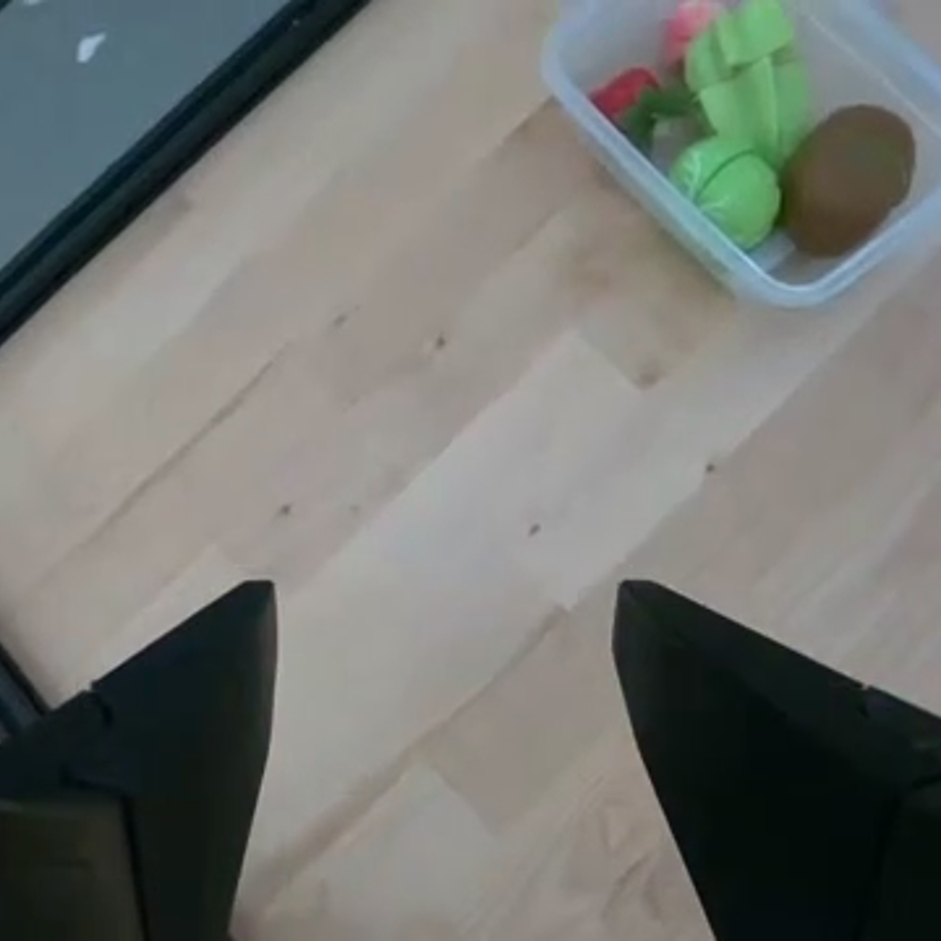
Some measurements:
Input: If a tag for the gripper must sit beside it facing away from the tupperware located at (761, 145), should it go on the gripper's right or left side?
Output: left
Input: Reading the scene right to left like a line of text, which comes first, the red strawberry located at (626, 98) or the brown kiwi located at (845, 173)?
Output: the brown kiwi
